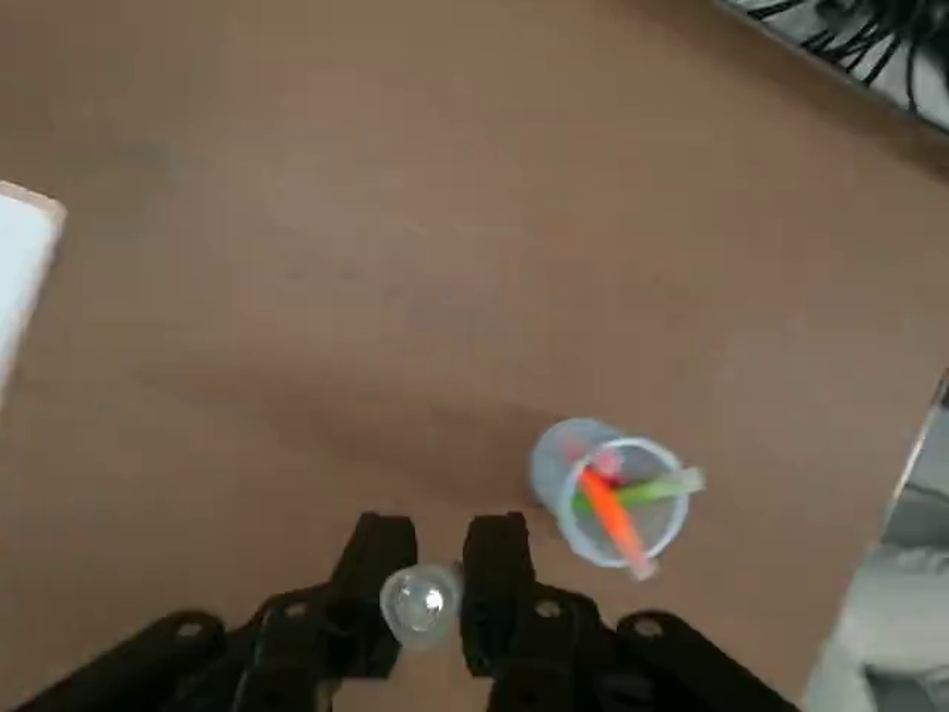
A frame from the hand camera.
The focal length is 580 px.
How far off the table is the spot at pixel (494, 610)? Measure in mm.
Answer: 344 mm
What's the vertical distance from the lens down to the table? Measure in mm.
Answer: 444 mm
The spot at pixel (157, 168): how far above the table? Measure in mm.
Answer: 0 mm
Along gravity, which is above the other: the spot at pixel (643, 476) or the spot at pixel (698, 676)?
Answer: The spot at pixel (698, 676)
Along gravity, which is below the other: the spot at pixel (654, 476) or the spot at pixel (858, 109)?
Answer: The spot at pixel (858, 109)
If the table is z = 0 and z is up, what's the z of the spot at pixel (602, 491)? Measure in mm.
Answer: 78 mm
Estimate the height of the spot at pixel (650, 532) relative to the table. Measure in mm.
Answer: 87 mm
